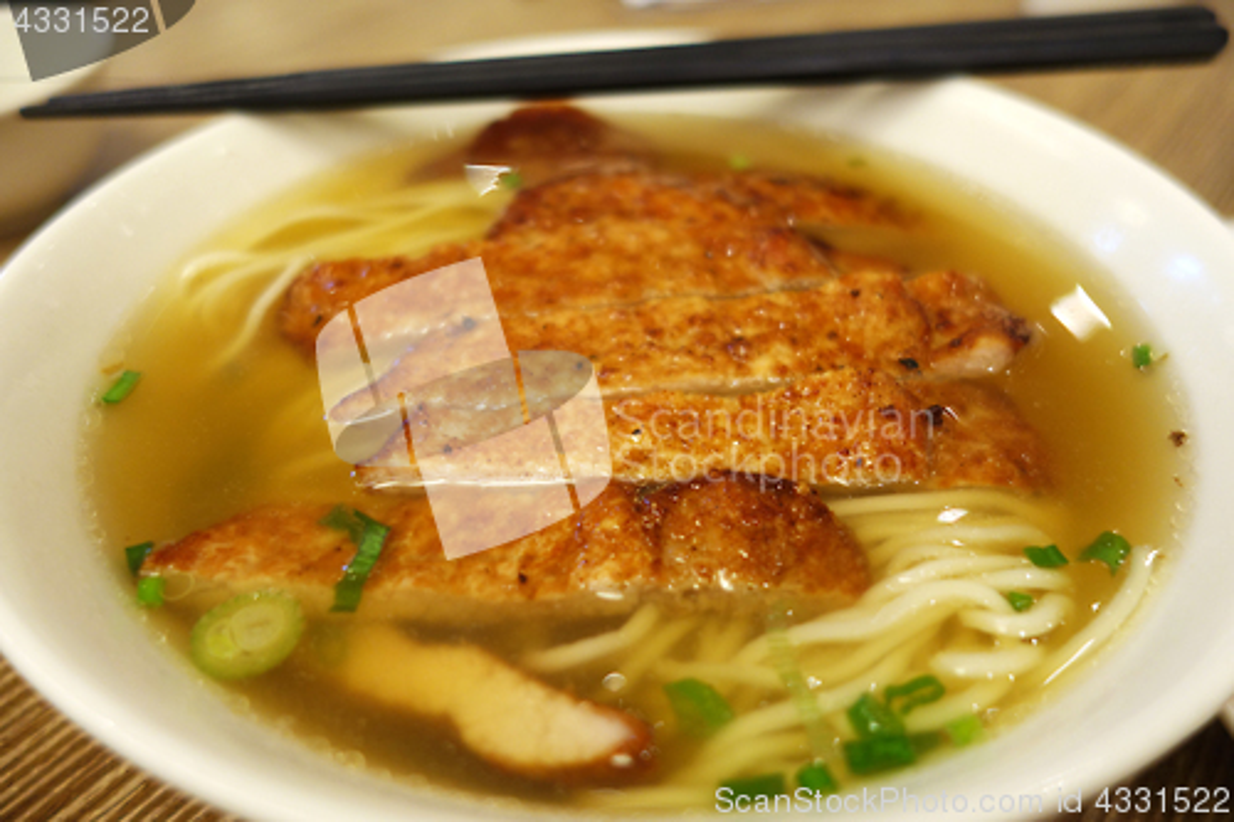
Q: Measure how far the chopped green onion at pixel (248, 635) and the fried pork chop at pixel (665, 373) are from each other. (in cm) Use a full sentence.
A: The direct distance between the chopped green onion at pixel (248, 635) and the fried pork chop at pixel (665, 373) works out to 7.5 centimeters.
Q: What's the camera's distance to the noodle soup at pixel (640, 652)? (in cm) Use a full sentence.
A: The z-distance from the camera to the noodle soup at pixel (640, 652) is 14.3 centimeters.
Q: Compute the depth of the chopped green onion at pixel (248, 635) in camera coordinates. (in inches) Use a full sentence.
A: The distance between the lens and the chopped green onion at pixel (248, 635) is 5.5 inches.
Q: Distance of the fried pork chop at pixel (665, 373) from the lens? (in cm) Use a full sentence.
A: From where the picture was taken, the fried pork chop at pixel (665, 373) is about 16.1 centimeters away.
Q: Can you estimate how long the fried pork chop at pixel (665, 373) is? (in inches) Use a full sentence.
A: The real-world length of the fried pork chop at pixel (665, 373) comes to approximately 5.9 inches.
